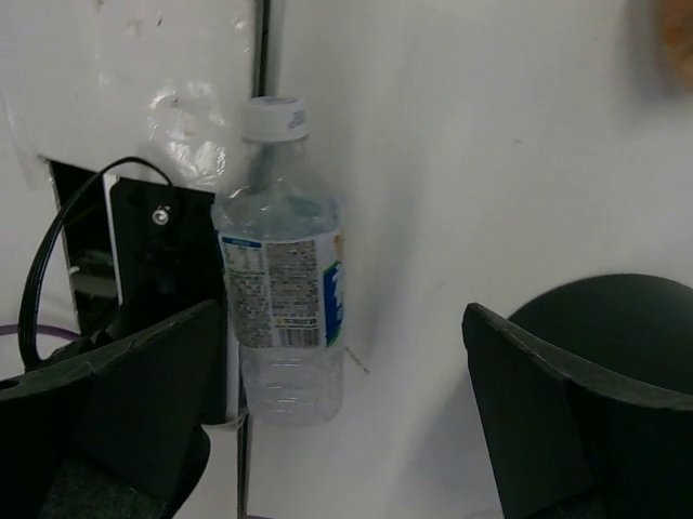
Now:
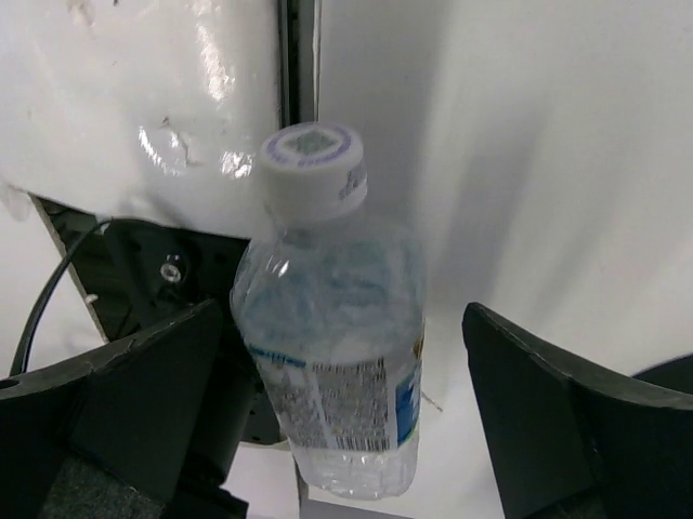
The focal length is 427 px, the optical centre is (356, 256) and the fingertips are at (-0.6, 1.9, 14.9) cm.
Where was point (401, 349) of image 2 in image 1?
[324, 236]
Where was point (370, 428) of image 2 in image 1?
[305, 317]
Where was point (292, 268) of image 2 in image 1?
[256, 180]
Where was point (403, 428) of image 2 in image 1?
[330, 328]
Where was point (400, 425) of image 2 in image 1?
[327, 321]
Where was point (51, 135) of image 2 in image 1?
[88, 111]
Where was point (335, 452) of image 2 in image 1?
[278, 351]
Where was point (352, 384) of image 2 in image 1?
[293, 265]
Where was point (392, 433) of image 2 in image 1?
[321, 325]
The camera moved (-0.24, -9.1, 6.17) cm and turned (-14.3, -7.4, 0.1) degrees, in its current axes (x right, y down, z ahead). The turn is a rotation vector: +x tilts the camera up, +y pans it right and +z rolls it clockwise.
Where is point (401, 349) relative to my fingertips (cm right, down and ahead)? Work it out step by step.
In image 1: (324, 236)
Lens distortion: small
Corrected for the turn = (324, 236) rotated by (14.3, 7.4, -0.1) degrees = (379, 126)
Disparity in y = 126 − 349 = -223 px
Pixels from centre = 126 − 256 = -130 px
Depth = (focal length × move down − pixels from centre × move ahead) ÷ disparity = (427 × (-9.1) − (-130) × 6.17) ÷ (-223) = (-3885.7 − (-802.1)) ÷ (-223) = -3083.6 ÷ (-223) = 13.8 cm
Right of the camera = (x − centre x) × depth ÷ focal length = (401 − 356) × 13.8 ÷ 427 = 1.5 cm
Down from the camera = (y − centre y) × depth ÷ focal length = (349 − 256) × 13.8 ÷ 427 = 3.0 cm
Offset = (right, down, depth) − fingertips = (1.5, 3.0, 13.8) − (-0.6, 1.9, 14.9) = (2.1, 1.1, -1.1) cm
Between the fingers? maybe
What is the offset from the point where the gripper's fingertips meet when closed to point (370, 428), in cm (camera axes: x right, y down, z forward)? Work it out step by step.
In image 1: (305, 317)
Lens distortion: small
Corrected for the turn = (305, 317) rotated by (14.3, 7.4, -0.1) degrees = (361, 210)
Disparity in y = 210 − 428 = -218 px
Pixels from centre = 210 − 256 = -46 px
Depth = (focal length × move down − pixels from centre × move ahead) ÷ disparity = (427 × (-9.1) − (-46) × 6.17) ÷ (-218) = (-3885.7 − (-283.82)) ÷ (-218) = -3601.88 ÷ (-218) = 16.5 cm
Right of the camera = (x − centre x) × depth ÷ focal length = (370 − 356) × 16.5 ÷ 427 = 0.5 cm
Down from the camera = (y − centre y) × depth ÷ focal length = (428 − 256) × 16.5 ÷ 427 = 6.6 cm
Offset = (right, down, depth) − fingertips = (0.5, 6.6, 16.5) − (-0.6, 1.9, 14.9) = (1.1, 4.7, 1.6) cm
Between the fingers? no
